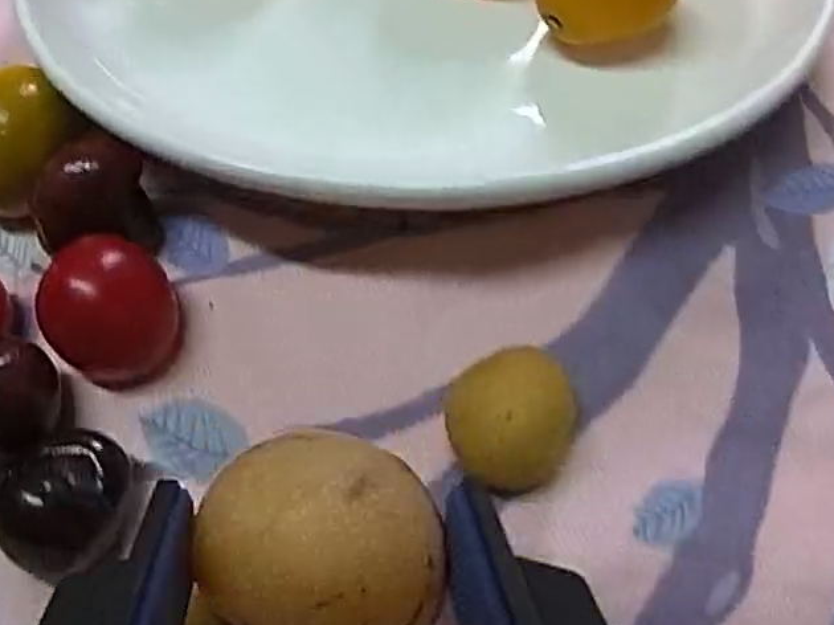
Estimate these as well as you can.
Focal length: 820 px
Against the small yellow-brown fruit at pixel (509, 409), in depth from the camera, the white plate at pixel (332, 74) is farther.
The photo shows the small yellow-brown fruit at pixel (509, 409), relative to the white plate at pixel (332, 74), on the right.
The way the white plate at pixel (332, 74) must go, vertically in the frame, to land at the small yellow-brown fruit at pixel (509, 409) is down.
